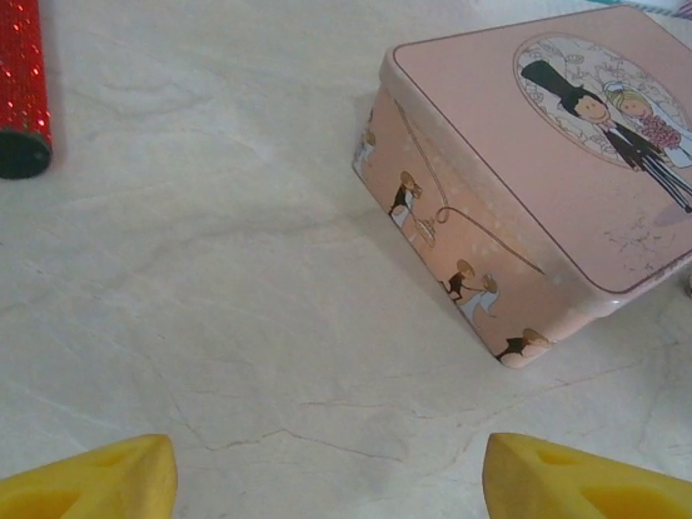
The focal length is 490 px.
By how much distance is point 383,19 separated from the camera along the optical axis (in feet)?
1.48

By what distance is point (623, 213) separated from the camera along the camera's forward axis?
0.802ft

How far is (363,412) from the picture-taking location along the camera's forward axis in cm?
24.6

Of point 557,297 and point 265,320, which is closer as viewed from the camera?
point 557,297

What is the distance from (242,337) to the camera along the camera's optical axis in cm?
25.2

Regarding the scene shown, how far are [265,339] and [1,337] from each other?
0.409ft

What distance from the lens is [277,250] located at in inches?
11.25

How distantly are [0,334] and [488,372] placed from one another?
25.0cm

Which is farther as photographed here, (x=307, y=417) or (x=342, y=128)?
(x=342, y=128)

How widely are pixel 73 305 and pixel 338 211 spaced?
0.16 metres

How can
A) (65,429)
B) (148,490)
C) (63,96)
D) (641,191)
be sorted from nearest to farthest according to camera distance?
(148,490) → (65,429) → (641,191) → (63,96)

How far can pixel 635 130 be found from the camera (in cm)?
28.7

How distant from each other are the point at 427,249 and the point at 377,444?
119 mm

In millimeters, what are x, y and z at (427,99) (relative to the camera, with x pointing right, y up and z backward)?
(42, 82, -257)

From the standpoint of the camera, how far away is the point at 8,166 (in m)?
0.26

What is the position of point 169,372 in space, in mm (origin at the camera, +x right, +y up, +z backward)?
(-85, -55, -233)

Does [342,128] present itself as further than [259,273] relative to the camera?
Yes

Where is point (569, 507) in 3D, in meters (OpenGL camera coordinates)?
(0.030, -0.033, -0.065)

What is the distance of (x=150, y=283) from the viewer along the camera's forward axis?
0.26 metres

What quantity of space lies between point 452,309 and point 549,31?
0.634 feet

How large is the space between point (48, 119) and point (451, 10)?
1.259ft

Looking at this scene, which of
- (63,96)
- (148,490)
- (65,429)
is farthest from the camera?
(63,96)

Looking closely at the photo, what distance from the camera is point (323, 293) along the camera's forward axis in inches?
10.93
